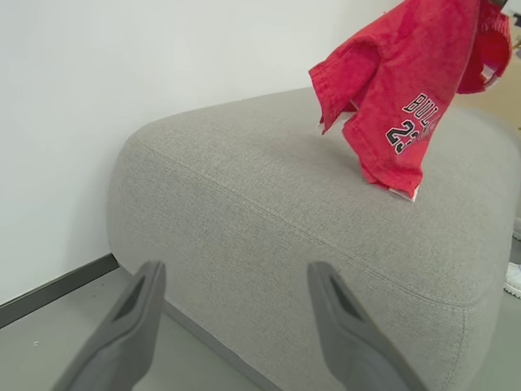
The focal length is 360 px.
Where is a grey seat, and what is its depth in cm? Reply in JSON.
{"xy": [288, 208], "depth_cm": 41.5}
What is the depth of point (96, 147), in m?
0.578
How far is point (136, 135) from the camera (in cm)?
54.3
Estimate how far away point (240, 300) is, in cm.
45.2
